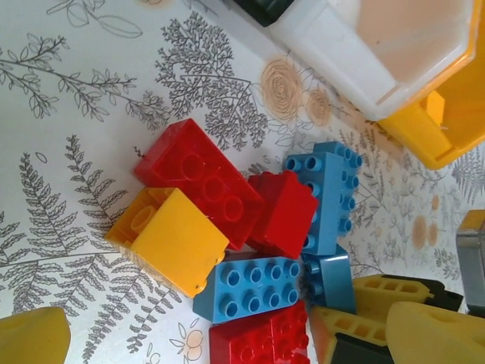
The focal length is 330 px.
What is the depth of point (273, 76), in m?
0.212
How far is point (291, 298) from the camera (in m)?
0.199
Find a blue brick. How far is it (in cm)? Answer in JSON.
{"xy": [328, 273], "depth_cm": 20.5}
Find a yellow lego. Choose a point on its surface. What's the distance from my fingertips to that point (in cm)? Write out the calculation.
Where the fingertips would meet: pixel (227, 319), depth ≈ 9.4 cm
Yellow lego: pixel (163, 227), depth ≈ 13.2 cm
Ahead = object depth - fingertip depth = 13.2 - 9.4 = 3.8 cm
Right of the fingertips ≈ -2.5 cm
Down from the fingertips ≈ -2.4 cm
Distance = √(ahead² + right² + down²) = √(3.8² + (-2.5)² + (-2.4)²) = 5.1 cm
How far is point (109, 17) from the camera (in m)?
0.146
